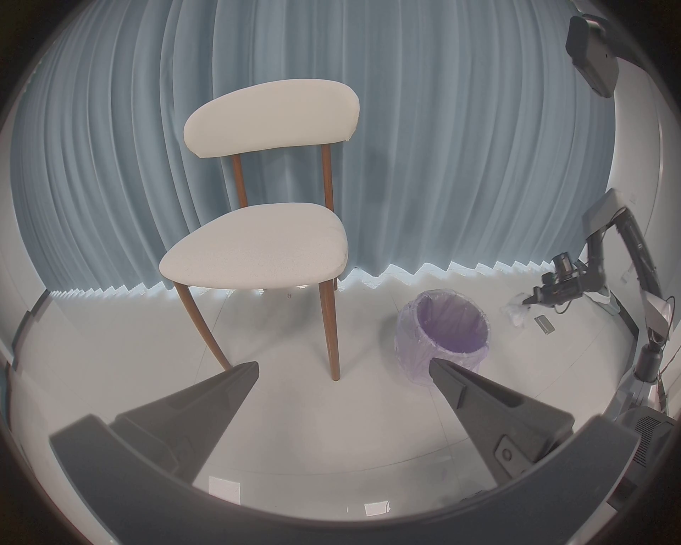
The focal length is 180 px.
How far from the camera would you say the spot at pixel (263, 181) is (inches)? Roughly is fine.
That's 25 in.
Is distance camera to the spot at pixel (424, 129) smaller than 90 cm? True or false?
true
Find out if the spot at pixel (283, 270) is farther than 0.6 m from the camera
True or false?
false
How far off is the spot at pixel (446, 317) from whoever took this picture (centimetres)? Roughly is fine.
57 cm.
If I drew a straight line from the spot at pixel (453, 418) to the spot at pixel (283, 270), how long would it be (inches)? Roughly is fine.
The distance is about 26 in.
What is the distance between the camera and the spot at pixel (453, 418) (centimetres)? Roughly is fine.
I'd estimate 43 cm.
